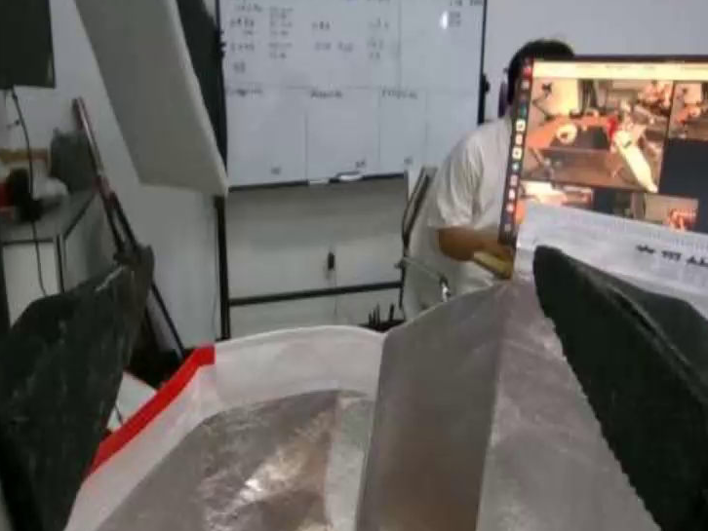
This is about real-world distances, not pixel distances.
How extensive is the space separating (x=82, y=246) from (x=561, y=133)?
6.127ft

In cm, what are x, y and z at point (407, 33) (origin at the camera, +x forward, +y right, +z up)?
(285.3, 31.0, 103.7)

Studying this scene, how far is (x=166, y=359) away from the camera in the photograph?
8.420 feet

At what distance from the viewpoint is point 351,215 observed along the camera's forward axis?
3.102 meters

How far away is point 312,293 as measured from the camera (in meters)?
3.081

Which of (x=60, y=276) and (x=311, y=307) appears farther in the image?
(x=311, y=307)

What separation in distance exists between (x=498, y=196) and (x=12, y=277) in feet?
5.686

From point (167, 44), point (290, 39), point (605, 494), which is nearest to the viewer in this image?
point (605, 494)

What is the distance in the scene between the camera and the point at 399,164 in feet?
9.842

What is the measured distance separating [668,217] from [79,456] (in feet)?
4.277

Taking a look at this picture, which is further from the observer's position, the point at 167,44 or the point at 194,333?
the point at 194,333

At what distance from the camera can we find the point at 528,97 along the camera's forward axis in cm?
126.5

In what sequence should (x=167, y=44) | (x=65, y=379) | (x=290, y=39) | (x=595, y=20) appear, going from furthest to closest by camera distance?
(x=595, y=20) → (x=290, y=39) → (x=167, y=44) → (x=65, y=379)

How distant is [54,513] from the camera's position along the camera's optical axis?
7.7 centimetres

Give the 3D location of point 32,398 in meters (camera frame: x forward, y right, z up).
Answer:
(0.071, -0.051, -0.016)

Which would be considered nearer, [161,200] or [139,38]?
[139,38]

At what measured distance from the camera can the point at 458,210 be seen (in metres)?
1.907

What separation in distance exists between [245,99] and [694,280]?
8.373 ft

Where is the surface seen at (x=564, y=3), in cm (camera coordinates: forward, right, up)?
(319.9, 135.6, 128.2)

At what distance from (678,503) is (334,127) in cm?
278.9

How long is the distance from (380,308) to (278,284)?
726mm

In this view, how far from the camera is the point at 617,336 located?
99mm

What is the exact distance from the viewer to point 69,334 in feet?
0.274
